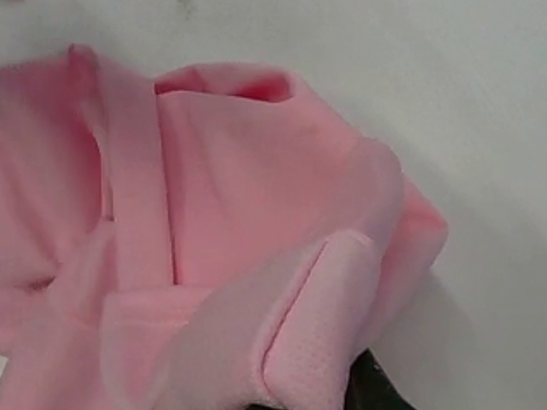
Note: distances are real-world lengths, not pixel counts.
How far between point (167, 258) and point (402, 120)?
0.169 meters

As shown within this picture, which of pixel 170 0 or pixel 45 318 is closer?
pixel 45 318

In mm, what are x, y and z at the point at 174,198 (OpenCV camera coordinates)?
(-59, -3, 413)

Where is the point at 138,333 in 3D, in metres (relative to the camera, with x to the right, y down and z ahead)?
(-0.078, 0.075, 0.393)

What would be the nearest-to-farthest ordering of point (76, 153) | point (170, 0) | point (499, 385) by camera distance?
point (499, 385), point (76, 153), point (170, 0)

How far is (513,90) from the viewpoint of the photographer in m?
0.427

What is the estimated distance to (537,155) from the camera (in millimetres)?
417

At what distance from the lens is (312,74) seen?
0.443 meters

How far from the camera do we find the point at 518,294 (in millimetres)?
399

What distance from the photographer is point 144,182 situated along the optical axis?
41.0 cm

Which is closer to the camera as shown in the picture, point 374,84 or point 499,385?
point 499,385

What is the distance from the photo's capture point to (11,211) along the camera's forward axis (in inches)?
16.35

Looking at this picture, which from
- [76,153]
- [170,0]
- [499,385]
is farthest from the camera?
[170,0]

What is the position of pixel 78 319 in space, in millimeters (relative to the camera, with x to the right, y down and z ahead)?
(-113, 67, 400)

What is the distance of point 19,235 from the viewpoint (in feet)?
1.361

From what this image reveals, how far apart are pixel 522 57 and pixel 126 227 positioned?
27.1cm

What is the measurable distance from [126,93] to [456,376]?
10.32 inches

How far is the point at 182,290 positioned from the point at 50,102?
139 mm

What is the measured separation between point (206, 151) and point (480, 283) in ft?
0.603

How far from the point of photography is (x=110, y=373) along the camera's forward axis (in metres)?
0.388

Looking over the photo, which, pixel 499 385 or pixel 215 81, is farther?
pixel 215 81

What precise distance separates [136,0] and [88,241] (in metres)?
0.166

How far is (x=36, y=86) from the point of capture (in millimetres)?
417
